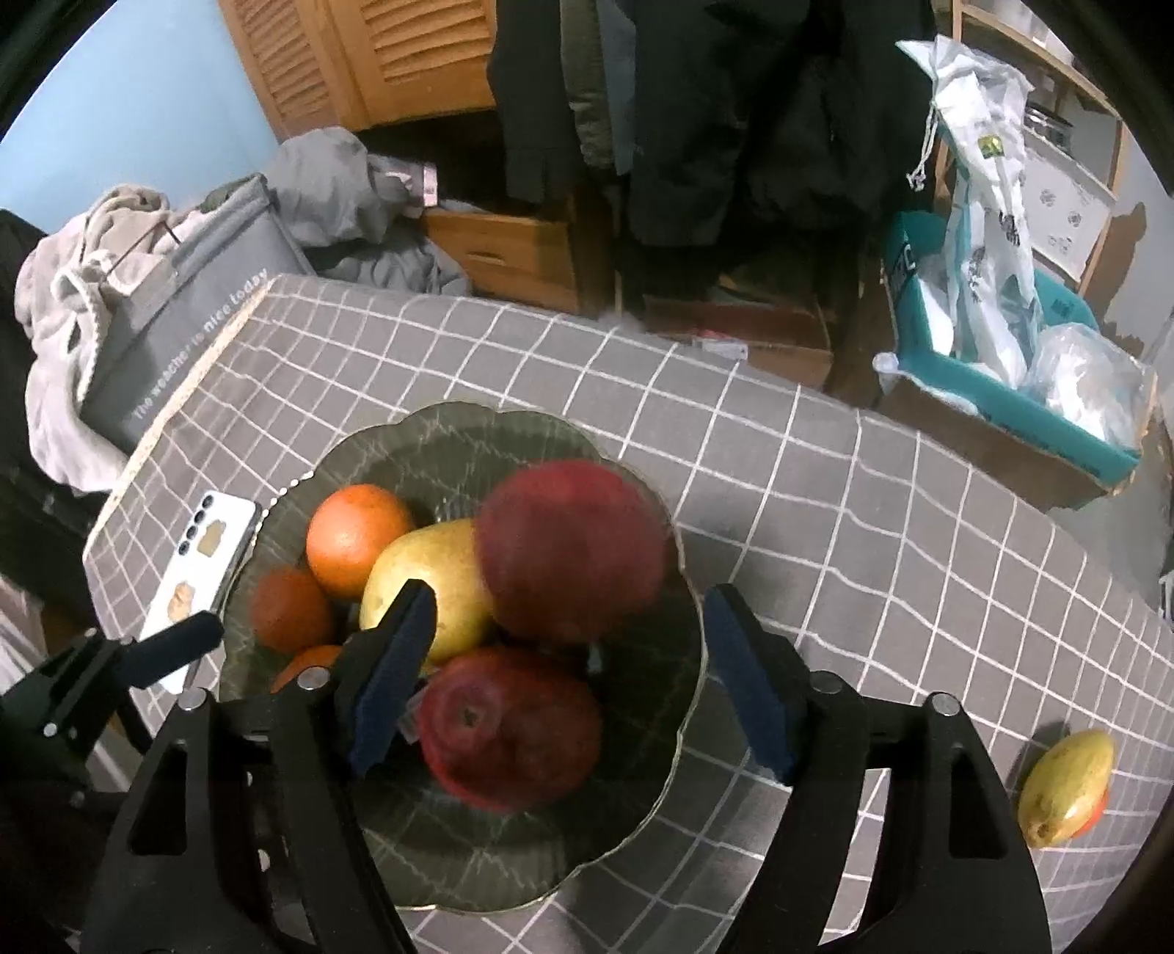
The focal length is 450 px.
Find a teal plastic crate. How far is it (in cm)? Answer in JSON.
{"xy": [919, 233], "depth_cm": 33.7}
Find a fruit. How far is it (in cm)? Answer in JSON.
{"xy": [511, 730], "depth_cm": 13.4}
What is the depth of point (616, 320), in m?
0.800
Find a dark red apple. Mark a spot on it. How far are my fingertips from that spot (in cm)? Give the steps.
Where the fingertips would meet: at (571, 599), depth ≈ 12.9 cm
Dark red apple: at (572, 548), depth ≈ 14.9 cm
Ahead = object depth − fingertip depth = 14.9 − 12.9 = 2.0 cm
Right of the fingertips ≈ 0.0 cm
Down from the fingertips ≈ -1.2 cm
Straight-line distance = √(ahead² + right² + down²) = √(2.0² + 0.0² + (-1.2)²) = 2.3 cm
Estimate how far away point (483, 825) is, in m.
0.163
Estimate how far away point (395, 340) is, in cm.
31.8
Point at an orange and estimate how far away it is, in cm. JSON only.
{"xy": [291, 617], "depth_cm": 18.1}
